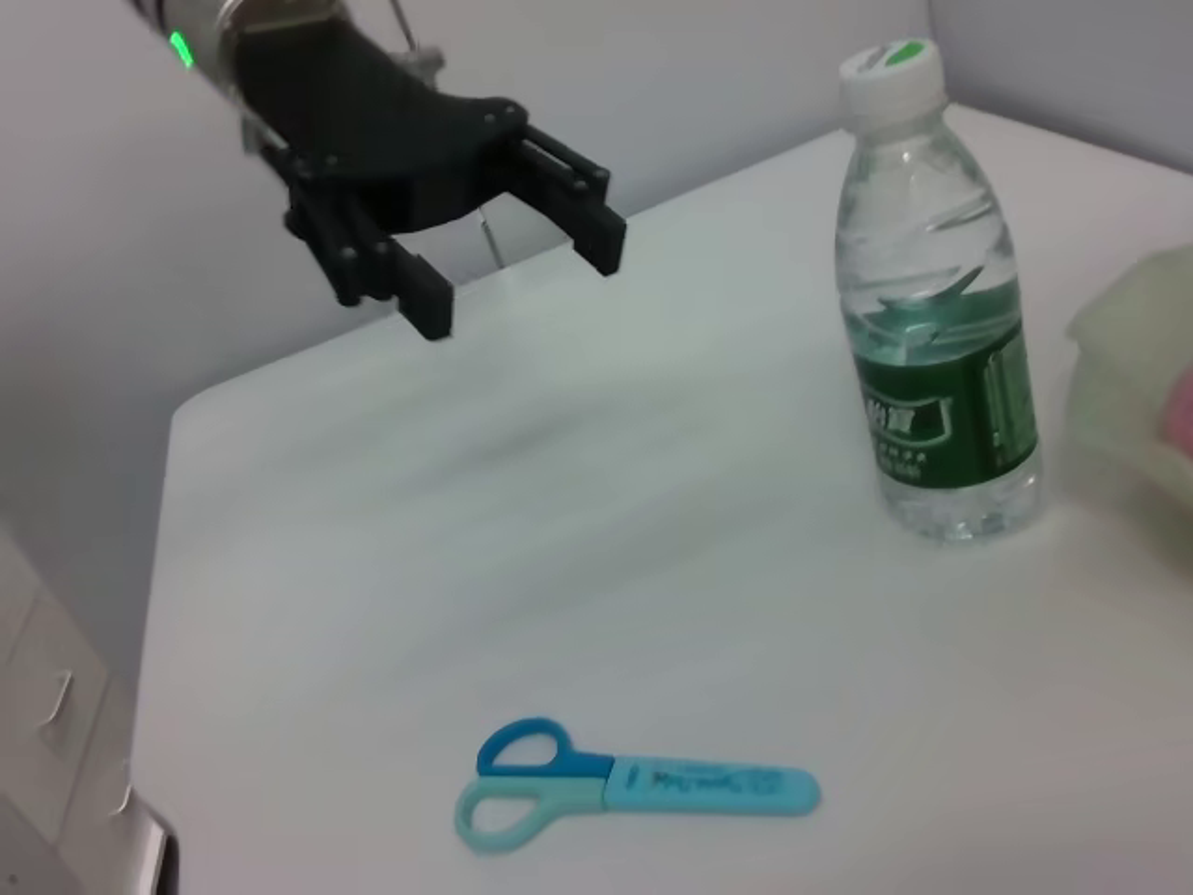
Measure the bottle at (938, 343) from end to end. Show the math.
Actual span ~ 17.5 cm
Opposite edges: (885, 46), (974, 538)
Span in pixels = sqrt((974 - 885)**2 + (538 - 46)**2) = 500 px
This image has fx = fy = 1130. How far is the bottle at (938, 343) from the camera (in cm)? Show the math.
Depth = focal length * actual span / span in pixels = 1130 * 17.5 / 500 = 39.5 cm
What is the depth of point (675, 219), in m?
0.789
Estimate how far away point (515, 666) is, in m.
0.440
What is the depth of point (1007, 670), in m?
0.365
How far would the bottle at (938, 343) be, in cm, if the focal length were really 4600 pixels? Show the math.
Depth = focal length * actual span / span in pixels = 4600 * 17.5 / 500 = 161.0 cm
